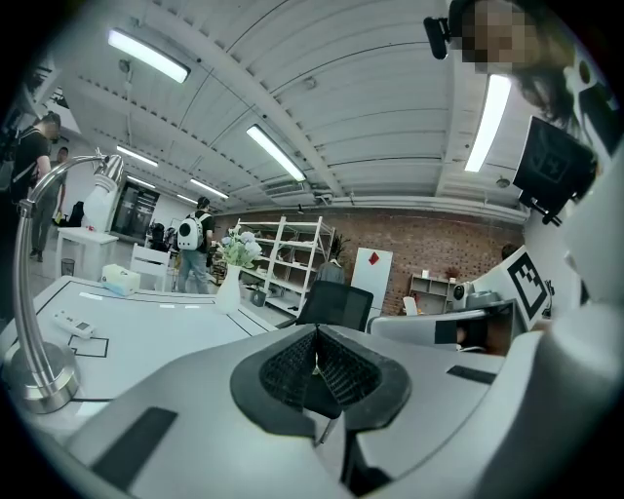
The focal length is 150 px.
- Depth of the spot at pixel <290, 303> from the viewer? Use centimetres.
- The depth is 307.6 cm.
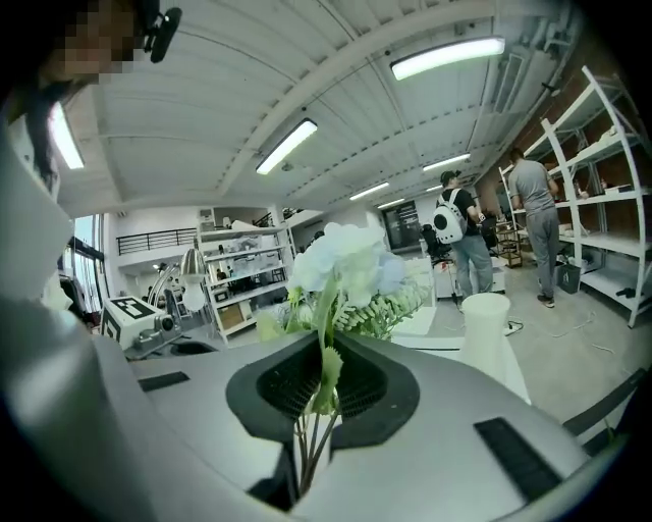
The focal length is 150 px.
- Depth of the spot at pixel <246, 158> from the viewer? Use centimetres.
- The depth is 194.8 cm.
